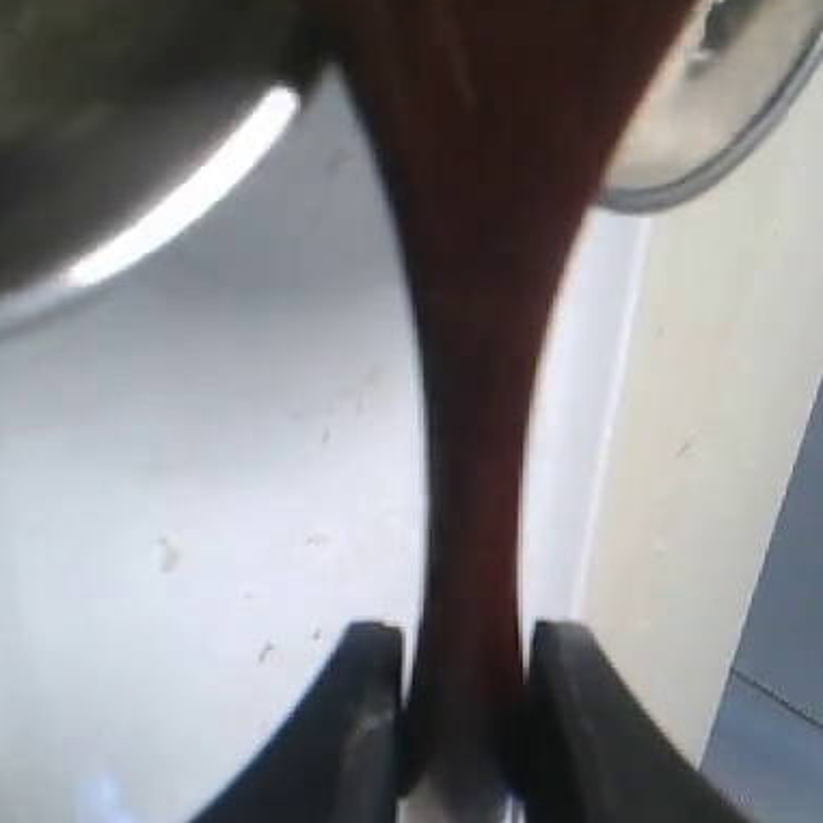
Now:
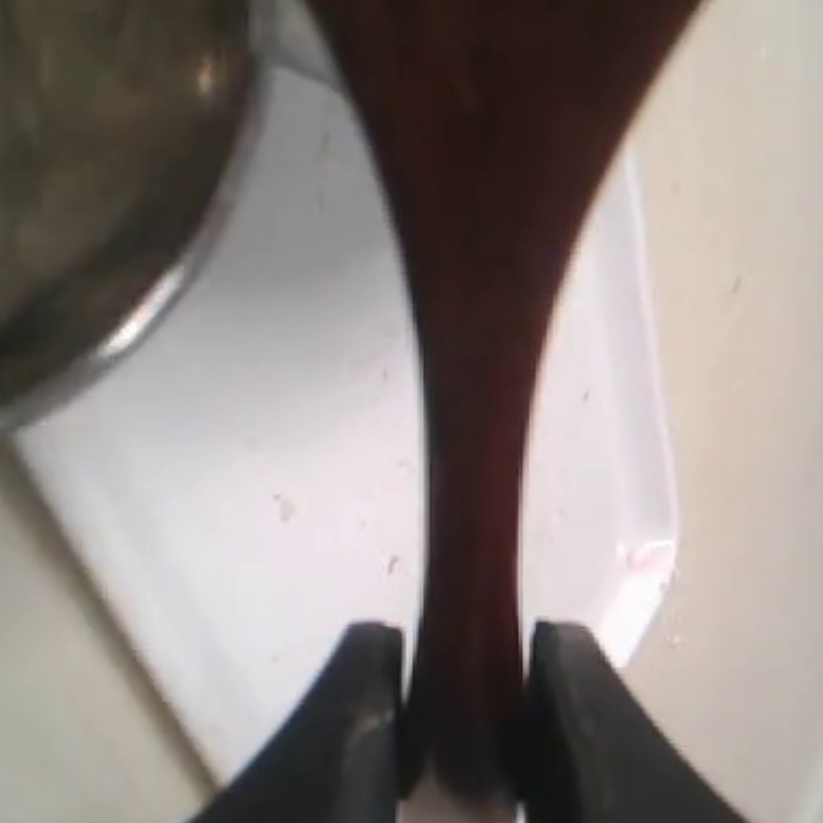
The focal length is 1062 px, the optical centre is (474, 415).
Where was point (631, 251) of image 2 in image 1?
[605, 382]
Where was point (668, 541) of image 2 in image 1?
hidden
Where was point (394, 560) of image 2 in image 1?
[268, 648]
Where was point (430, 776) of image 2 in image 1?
moved
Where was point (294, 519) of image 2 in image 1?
[178, 573]
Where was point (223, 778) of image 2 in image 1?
out of view
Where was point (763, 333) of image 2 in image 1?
[697, 503]
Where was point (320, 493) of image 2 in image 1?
[216, 551]
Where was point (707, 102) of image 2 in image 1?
[711, 257]
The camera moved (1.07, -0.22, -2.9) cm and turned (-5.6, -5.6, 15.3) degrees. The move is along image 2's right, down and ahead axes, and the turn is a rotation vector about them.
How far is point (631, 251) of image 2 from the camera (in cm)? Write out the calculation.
In image 1: (605, 382)
Lens distortion: small
Without the rotation = (605, 382) rotated by (5.6, 5.6, -15.3) degrees = (685, 229)
Disparity in x = 685 - 631 = 54 px
Pixels from centre = 685 - 474 = 211 px
Depth = (focal length * move right - pixels from centre * move ahead) / disparity = (1062 * 1.07 - 211 * (-2.9)) / 54 = (1136.34 - (-611.9)) / 54 = 1748.24 / 54 = 32.4 cm
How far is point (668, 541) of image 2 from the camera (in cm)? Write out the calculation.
In image 1: hidden, so can't triangulate
Depth by eye ≈ 38.3 cm
